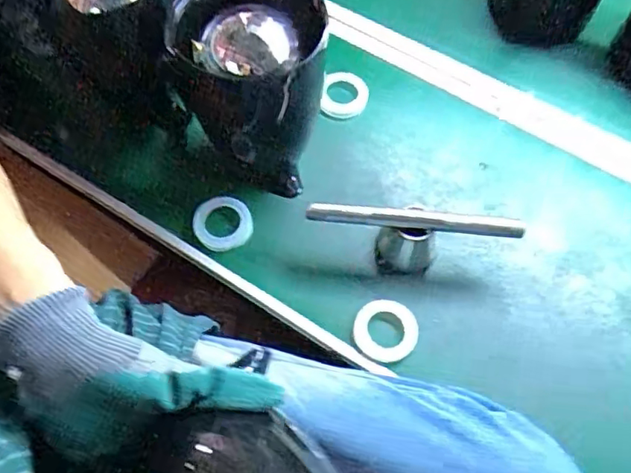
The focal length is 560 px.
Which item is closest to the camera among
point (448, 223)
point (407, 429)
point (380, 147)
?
point (407, 429)

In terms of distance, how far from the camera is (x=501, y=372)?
1.723 ft

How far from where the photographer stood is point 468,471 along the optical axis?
15.21 inches

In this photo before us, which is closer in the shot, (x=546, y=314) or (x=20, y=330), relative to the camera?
(x=20, y=330)

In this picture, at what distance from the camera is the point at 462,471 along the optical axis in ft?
1.270

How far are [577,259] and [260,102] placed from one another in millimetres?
353

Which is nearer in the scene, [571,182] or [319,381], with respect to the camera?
[319,381]

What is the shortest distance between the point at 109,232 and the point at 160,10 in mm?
273

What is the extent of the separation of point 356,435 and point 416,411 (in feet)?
0.161

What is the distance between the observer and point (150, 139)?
1.957 ft

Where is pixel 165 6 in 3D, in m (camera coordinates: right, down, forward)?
(-0.130, -0.199, 0.489)

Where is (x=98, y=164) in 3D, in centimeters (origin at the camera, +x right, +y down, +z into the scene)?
(-24.3, -8.0, 63.3)

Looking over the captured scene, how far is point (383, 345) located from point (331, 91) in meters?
0.307

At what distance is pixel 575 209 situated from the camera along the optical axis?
60.1 centimetres

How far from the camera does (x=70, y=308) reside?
1.109 feet

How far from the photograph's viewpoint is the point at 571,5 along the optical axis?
0.744 m

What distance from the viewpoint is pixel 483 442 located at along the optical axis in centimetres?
39.6

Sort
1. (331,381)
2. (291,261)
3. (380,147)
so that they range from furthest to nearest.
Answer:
1. (380,147)
2. (291,261)
3. (331,381)

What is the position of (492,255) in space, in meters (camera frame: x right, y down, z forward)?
(0.180, 0.019, 0.576)

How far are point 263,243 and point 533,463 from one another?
12.51 inches

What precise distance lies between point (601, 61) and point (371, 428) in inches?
22.00

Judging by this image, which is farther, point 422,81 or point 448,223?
point 422,81

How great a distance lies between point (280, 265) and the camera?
56.9 cm
